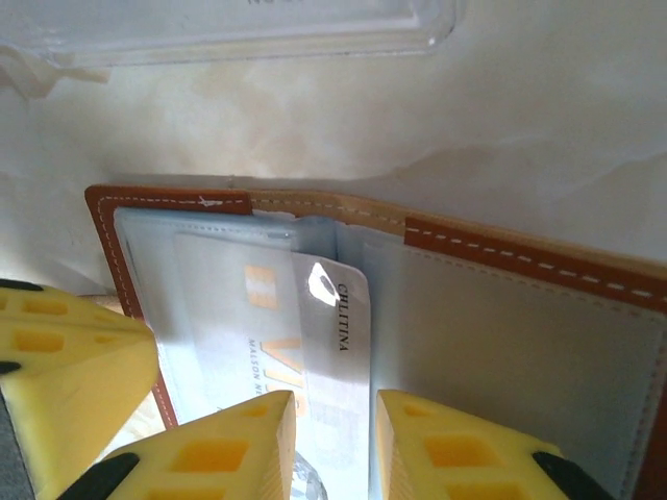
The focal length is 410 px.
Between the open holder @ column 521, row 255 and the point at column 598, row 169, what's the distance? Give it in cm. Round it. 2 centimeters.
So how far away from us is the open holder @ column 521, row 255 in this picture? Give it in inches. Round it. 3 inches.
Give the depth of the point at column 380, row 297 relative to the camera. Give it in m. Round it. 0.09 meters.
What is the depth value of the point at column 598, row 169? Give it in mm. 74 millimeters.
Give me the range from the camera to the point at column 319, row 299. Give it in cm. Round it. 9 centimeters.
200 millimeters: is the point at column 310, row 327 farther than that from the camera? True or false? False.
